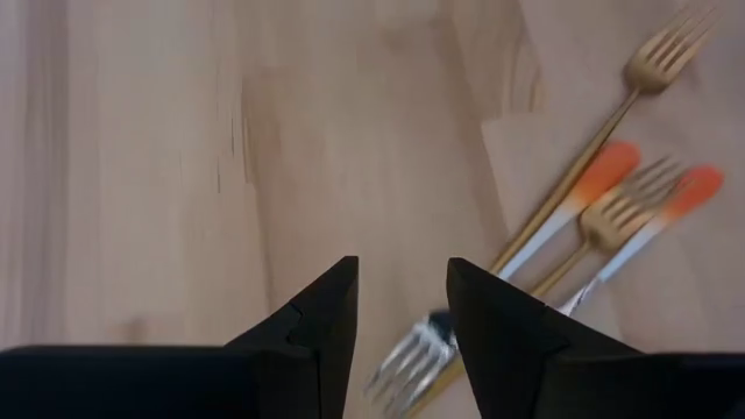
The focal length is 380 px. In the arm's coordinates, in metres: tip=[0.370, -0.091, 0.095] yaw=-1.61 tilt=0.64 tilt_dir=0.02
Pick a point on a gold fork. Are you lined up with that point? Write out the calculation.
Gold fork: at (624, 208)
Going straight down, the gripper lands at: (402, 300)
Error right in the image ≈ 0.128 m
Error up in the image ≈ 0.050 m
Image right, in the arm's axes = (cos(yaw), sin(yaw)) = (cos(-1.61), sin(-1.61)) = (-0.039, -0.999)
Image up, in the arm's axes = (-sin(yaw), cos(yaw)) = (0.999, -0.039)
Move = error right · image right + error up · image up = 0.128 · (-0.039, -0.999) + 0.050 · (0.999, -0.039) = (0.045, -0.130) m
Target = tip + move = (0.370, -0.091) + (0.045, -0.130) = (0.415, -0.221) m
Length of the move = √(0.045² + (-0.130)²) = 0.138 m
Lined up (within 0.02 m)? 0.138 ≥ 0.02, so no
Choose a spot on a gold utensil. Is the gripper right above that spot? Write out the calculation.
Gold utensil: at (664, 56)
Going straight down, the gripper lands at: (402, 300)
Error right in the image ≈ 0.165 m
Error up in the image ≈ 0.145 m
Image right, in the arm's axes = (cos(yaw), sin(yaw)) = (cos(-1.61), sin(-1.61)) = (-0.039, -0.999)
Image up, in the arm's axes = (-sin(yaw), cos(yaw)) = (0.999, -0.039)
Move = error right · image right + error up · image up = 0.165 · (-0.039, -0.999) + 0.145 · (0.999, -0.039) = (0.138, -0.170) m
Target = tip + move = (0.370, -0.091) + (0.138, -0.170) = (0.508, -0.261) m
Length of the move = √(0.138² + (-0.170)²) = 0.219 m
Lined up (within 0.02 m)? 0.219 ≥ 0.02, so no
